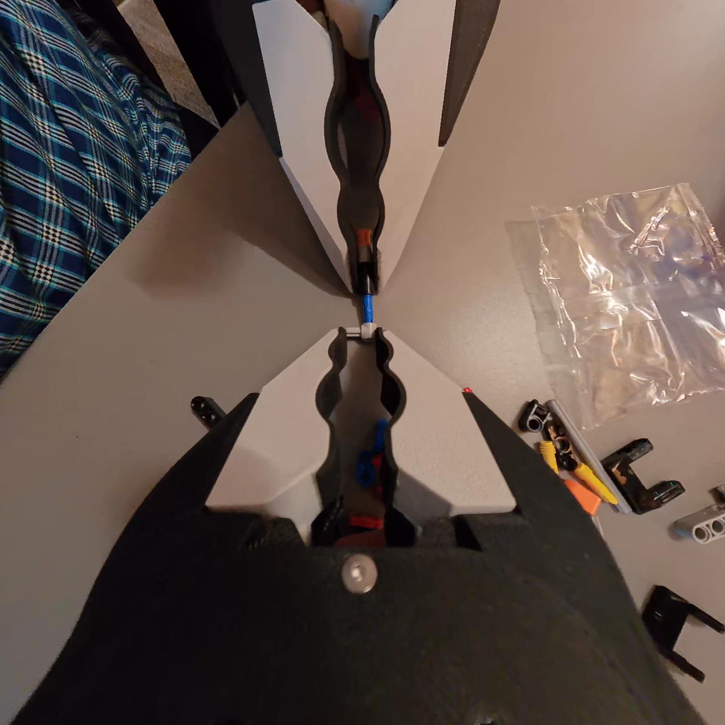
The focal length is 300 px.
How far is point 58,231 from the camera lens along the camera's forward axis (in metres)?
0.157

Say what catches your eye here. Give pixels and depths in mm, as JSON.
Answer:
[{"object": "bag", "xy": [635, 294], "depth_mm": 152}, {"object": "black sleeve", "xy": [364, 276], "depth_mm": 150}, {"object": "grey connector", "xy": [358, 333], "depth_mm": 153}, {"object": "blue pin", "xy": [368, 308], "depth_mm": 151}]

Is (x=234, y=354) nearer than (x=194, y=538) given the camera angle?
No

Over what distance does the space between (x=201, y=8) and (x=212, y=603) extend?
1.504 ft

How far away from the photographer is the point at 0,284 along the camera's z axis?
13.7 centimetres

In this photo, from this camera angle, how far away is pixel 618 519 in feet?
0.446

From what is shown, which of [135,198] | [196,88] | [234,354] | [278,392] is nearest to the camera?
[278,392]

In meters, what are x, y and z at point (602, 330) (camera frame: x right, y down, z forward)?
(0.117, -0.016, 0.148)

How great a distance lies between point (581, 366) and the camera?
147 millimetres

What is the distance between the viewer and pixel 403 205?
125mm

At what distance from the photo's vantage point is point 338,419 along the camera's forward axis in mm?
148

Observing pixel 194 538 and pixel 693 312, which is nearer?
pixel 194 538

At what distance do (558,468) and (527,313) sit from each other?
75 mm

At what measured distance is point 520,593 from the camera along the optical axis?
0.047m

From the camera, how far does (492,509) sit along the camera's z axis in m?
0.063

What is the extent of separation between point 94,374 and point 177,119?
0.240 meters

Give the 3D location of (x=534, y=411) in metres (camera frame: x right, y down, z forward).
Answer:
(0.078, 0.022, 0.139)

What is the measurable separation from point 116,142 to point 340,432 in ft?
0.748
